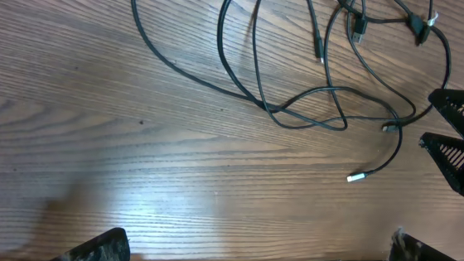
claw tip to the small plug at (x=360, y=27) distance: 344 millimeters
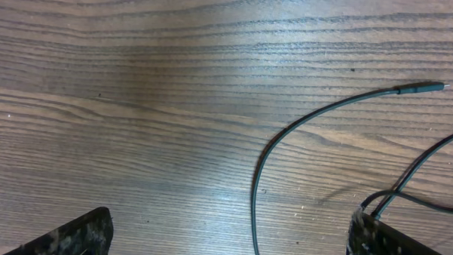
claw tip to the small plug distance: 213 millimeters
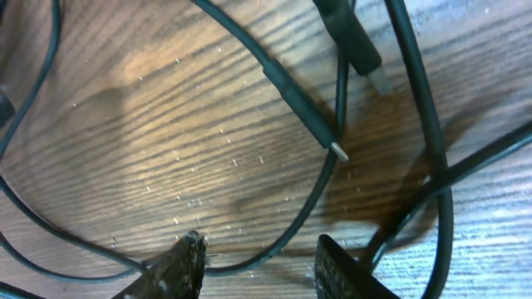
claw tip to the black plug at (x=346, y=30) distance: 75 millimeters
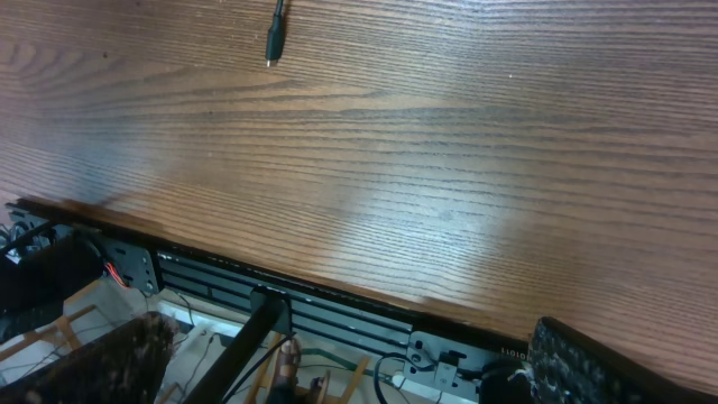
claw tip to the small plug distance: 250 millimeters
